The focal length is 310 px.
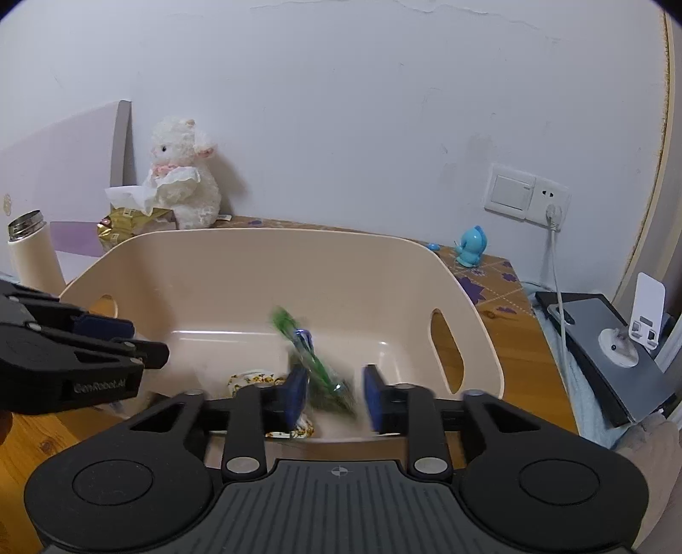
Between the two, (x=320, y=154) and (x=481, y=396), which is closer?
(x=481, y=396)

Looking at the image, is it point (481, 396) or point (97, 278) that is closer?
point (481, 396)

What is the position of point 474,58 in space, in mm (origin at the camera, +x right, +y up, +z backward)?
(227, 401, -381)

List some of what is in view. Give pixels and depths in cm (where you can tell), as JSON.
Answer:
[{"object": "scrunchie", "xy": [252, 379]}, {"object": "beige basket", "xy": [239, 273], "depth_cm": 29.6}]

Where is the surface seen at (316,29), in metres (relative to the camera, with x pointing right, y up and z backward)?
(-0.037, 0.466, -0.403)

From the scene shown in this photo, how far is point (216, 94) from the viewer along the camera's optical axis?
1.623 ft

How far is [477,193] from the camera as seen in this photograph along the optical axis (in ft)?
1.683

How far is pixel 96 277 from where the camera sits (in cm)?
21.6

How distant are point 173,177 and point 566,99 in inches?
27.98

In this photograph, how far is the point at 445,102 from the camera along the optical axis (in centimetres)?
43.9

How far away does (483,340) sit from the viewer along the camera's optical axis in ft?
0.558

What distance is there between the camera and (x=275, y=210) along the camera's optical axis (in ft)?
2.014

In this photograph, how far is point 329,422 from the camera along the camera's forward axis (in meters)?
0.247

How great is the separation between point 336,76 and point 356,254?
377 millimetres

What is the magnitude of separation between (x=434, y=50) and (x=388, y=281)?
42.1cm

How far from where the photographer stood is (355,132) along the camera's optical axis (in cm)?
50.1

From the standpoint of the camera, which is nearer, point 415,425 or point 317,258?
point 415,425

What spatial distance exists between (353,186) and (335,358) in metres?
0.364
